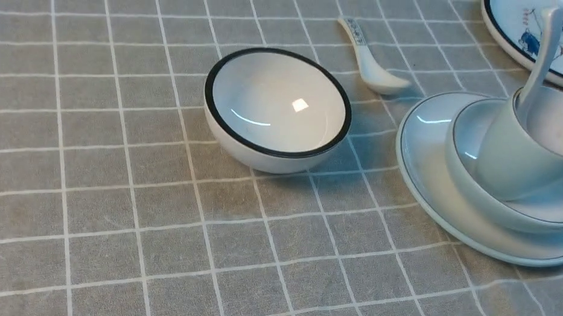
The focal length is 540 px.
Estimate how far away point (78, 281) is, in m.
0.361
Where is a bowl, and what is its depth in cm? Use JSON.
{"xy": [277, 109], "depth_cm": 44.7}
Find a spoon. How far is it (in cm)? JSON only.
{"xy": [382, 82], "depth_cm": 50.9}
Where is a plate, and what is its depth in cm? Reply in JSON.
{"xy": [548, 249], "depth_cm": 43.0}
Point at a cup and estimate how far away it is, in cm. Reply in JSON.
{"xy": [534, 149], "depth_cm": 39.2}
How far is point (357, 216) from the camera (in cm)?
43.6
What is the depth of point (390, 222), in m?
0.438
